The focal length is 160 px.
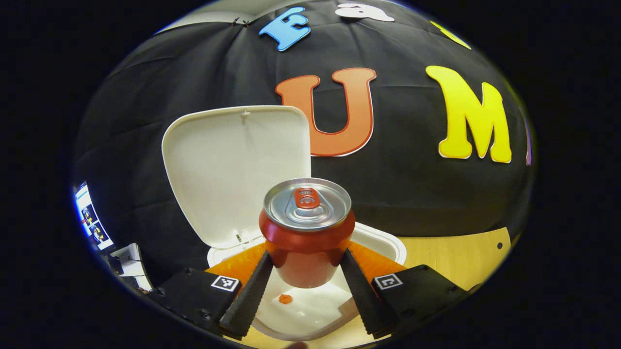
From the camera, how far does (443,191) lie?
0.308m

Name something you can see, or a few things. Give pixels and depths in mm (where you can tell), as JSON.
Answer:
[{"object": "white plastic desktop bin", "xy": [383, 241], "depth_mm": 171}, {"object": "small orange scrap", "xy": [285, 299]}]

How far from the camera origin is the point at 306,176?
244 mm

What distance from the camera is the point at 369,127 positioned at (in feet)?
1.186

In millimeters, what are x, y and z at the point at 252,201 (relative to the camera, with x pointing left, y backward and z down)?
(72, -184, 34)

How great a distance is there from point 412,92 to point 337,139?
26.2 centimetres

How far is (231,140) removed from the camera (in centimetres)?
14.4

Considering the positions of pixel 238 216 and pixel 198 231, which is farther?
pixel 238 216

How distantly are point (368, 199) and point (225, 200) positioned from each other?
1.246 ft

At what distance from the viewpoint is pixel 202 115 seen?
111mm

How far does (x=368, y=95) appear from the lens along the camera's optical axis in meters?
0.331

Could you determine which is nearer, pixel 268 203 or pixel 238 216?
pixel 268 203

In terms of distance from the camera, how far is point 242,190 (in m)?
0.171

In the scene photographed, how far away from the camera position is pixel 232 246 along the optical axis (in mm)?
169

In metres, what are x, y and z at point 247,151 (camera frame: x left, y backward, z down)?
(0.070, -0.163, -0.034)

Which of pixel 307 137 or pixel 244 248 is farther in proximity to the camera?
pixel 307 137

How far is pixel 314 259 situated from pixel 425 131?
40.0cm

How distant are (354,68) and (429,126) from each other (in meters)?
0.267
